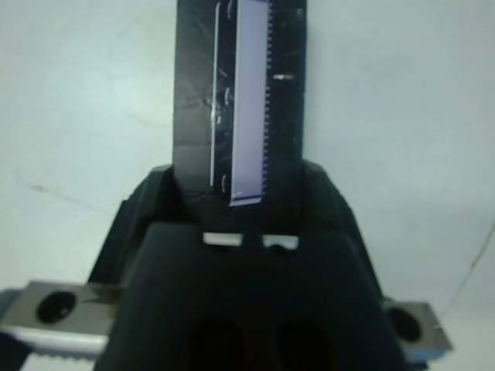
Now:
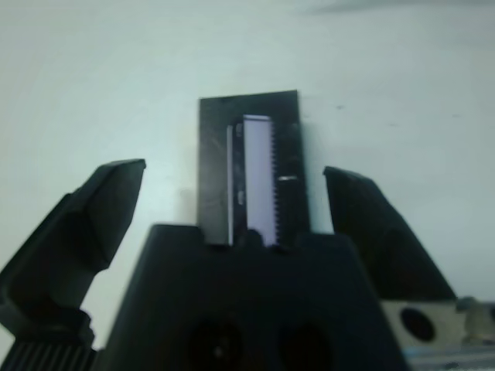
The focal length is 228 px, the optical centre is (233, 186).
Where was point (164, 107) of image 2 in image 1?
out of view
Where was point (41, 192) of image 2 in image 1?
out of view
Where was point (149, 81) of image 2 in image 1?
out of view
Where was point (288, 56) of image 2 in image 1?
out of view
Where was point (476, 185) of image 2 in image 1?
out of view
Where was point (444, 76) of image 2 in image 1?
out of view
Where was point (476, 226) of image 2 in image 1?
out of view
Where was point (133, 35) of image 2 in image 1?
out of view
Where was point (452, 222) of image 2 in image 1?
out of view
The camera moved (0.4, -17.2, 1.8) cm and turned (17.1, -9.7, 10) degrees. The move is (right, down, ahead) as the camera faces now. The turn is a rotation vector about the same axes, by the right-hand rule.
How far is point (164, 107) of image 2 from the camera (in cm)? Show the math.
Same point in image 1: out of view, so can't triangulate
Estimated depth ~ 16.8 cm
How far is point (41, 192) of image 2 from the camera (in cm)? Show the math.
Same point in image 1: out of view, so can't triangulate
Estimated depth ~ 16.6 cm
